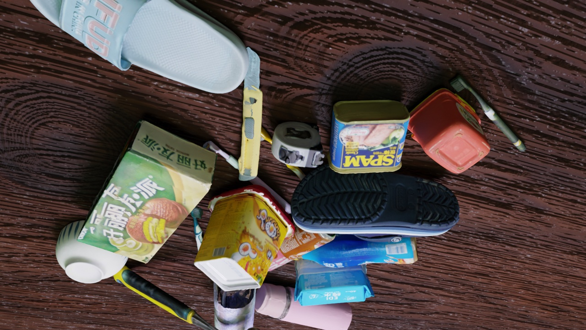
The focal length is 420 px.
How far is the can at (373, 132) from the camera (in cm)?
56.5
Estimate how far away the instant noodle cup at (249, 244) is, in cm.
62.1
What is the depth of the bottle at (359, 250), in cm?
71.5
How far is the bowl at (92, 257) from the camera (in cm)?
69.9
